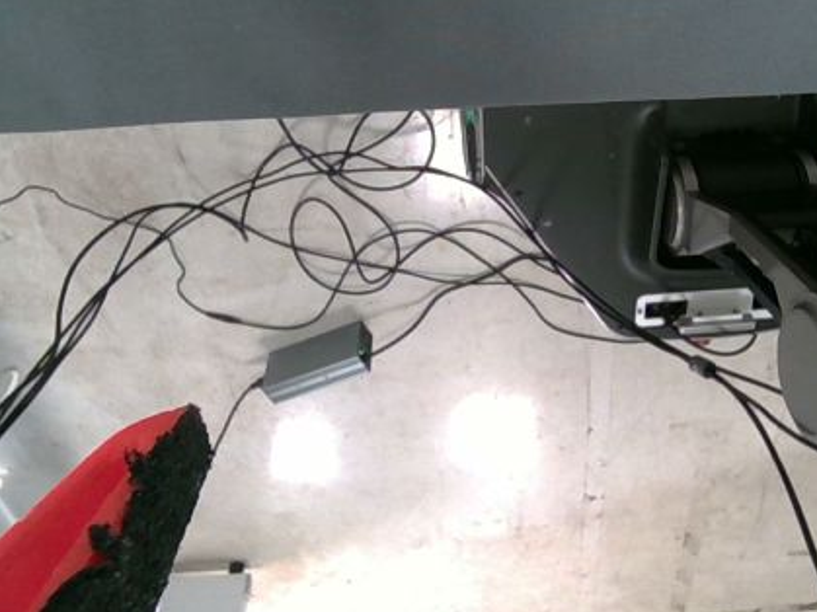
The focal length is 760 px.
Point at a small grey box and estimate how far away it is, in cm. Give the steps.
Location: (338, 355)
Edge pixels: (263, 381), (371, 342)
Size in the image = √((371 − 263)² + (381 − 342)²) = 115 px
Actual size ≈ 21.9 cm
Depth = focal length × actual size ÷ size in the image = 760 × 21.9 ÷ 115 = 144.7 cm
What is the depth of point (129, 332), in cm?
144.8
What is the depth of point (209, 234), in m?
1.31
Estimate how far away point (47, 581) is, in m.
0.07
